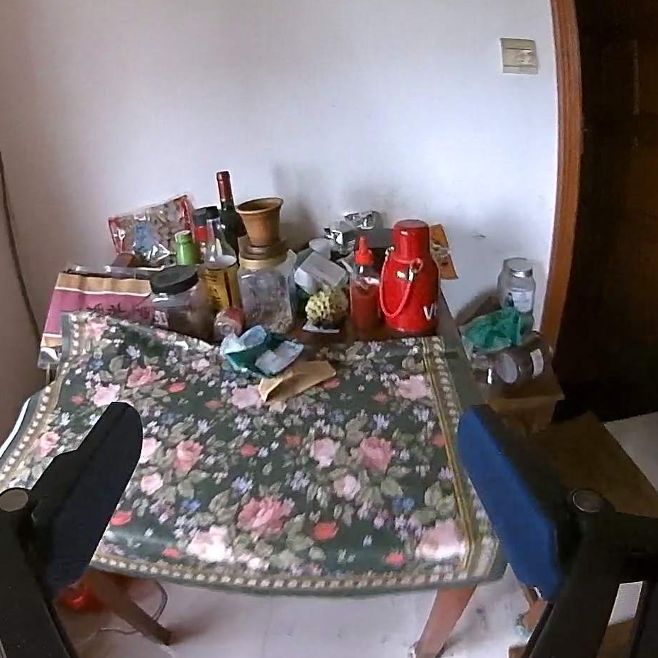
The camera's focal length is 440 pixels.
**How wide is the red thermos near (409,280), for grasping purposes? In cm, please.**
about 10 cm

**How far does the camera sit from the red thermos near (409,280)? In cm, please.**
about 70 cm

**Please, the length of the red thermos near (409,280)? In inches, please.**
about 8 in

